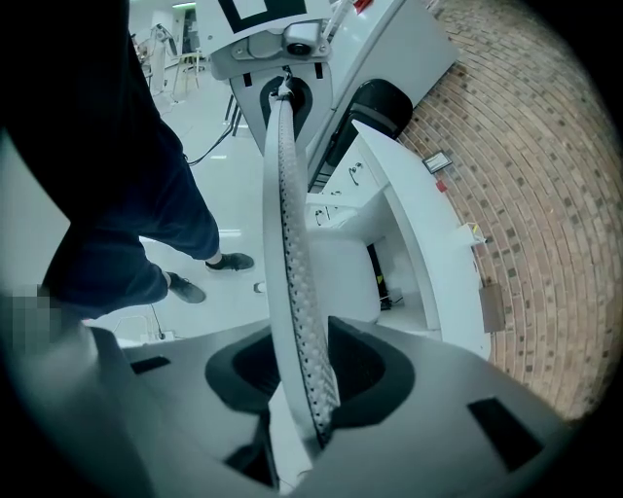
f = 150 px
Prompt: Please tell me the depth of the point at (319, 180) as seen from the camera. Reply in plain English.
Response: The point at (319, 180) sits about 42.9 inches away.

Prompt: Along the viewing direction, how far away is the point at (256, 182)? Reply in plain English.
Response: About 42.3 inches from the camera.

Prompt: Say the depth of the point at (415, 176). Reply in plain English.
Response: It's roughly 20.3 inches from the lens.

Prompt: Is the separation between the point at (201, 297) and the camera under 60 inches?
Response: Yes.

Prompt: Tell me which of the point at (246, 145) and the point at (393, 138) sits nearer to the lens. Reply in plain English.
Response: The point at (393, 138) sits closer.

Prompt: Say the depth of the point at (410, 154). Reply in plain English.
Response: It's roughly 25.4 inches from the lens.

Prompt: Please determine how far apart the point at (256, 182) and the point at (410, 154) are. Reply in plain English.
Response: Straight line: 42.3 inches.

